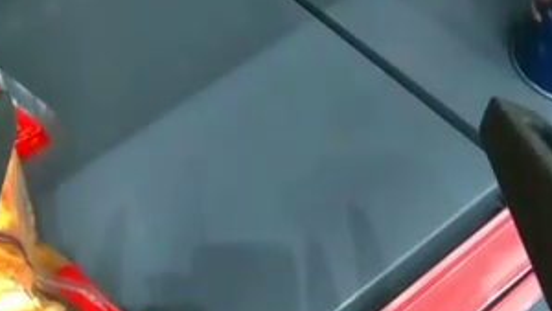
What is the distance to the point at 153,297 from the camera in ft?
0.85

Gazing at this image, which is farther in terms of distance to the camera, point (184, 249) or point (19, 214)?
point (184, 249)

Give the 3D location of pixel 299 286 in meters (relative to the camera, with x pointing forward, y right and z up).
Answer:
(0.260, 0.009, -0.055)

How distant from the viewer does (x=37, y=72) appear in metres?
0.34

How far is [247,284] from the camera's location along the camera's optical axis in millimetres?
261

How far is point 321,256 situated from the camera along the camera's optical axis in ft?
0.88

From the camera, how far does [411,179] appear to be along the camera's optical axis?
0.936 feet

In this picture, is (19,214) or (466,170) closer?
(19,214)

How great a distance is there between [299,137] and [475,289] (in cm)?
10.5

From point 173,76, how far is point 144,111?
1.07 inches

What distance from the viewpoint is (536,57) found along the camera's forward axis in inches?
11.82

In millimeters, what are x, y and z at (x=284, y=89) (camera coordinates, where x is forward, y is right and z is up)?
(319, 4, 34)

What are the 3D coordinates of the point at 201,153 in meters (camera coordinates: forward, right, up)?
(0.300, -0.037, 0.001)

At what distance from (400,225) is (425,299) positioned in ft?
0.10

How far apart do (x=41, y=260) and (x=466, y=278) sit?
0.18 metres

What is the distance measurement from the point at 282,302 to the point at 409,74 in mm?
136

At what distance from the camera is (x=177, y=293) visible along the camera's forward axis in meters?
0.26

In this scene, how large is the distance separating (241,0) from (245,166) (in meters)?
0.12

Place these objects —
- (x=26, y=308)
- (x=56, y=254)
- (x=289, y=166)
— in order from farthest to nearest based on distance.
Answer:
(x=289, y=166) > (x=56, y=254) > (x=26, y=308)

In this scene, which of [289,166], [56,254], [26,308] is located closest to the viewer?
[26,308]

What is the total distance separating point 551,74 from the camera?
29.7 cm

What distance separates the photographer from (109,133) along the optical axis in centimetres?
30.9
